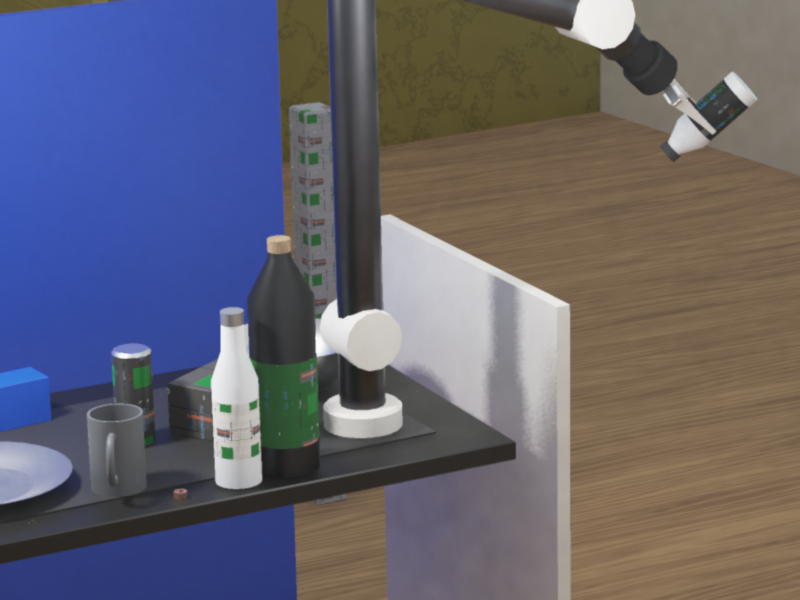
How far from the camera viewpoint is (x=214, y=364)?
3728 mm

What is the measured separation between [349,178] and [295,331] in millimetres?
233

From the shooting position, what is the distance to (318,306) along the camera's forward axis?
5109mm

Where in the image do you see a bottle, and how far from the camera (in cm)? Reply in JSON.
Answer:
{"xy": [235, 408], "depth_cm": 343.7}

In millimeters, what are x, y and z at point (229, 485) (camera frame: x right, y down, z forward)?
(-220, 239, 3470)

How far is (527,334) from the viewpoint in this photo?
367.5cm

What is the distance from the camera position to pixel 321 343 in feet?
12.809

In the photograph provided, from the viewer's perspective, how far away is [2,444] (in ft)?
11.769

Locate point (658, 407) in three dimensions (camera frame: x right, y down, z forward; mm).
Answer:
(550, 229, 5730)

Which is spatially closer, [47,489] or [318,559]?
[47,489]

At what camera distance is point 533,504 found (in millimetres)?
3736

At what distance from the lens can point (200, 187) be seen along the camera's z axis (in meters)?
4.160

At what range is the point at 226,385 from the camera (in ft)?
11.255

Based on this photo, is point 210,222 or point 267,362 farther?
point 210,222

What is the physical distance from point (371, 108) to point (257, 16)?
2.141 feet

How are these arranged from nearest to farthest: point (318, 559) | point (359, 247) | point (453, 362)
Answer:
point (359, 247), point (453, 362), point (318, 559)

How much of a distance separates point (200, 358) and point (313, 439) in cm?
75.8

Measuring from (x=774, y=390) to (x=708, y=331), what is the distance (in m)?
0.434
